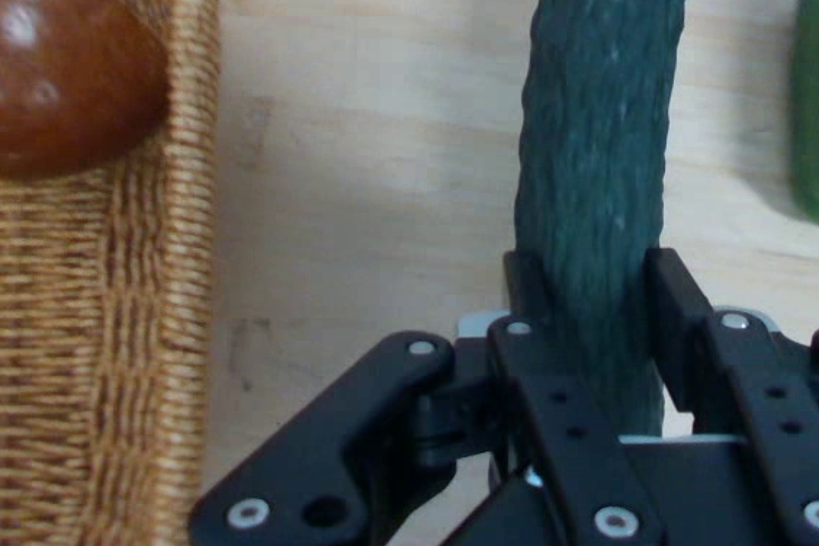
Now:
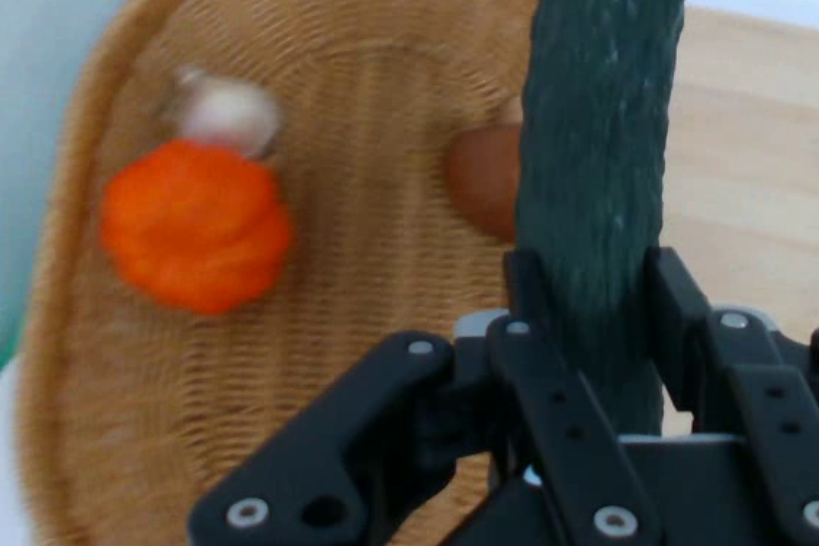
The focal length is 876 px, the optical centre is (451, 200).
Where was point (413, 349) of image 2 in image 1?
on the gripper
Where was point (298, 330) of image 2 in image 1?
out of view
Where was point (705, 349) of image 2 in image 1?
on the gripper
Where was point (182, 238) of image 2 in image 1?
out of view
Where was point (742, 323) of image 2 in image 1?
on the gripper
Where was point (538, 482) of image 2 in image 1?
on the gripper
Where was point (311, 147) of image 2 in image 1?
out of view
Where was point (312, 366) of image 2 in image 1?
out of view
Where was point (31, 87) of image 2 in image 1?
out of view
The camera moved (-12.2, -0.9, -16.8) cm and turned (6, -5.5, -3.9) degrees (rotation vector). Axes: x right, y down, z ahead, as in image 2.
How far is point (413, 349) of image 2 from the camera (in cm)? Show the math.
Same point in image 1: it moves with the camera, so can't triangulate
Depth by eye ≈ 14.4 cm
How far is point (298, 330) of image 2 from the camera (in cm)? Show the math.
Same point in image 1: out of view, so can't triangulate
Depth by eye ≈ 43.9 cm
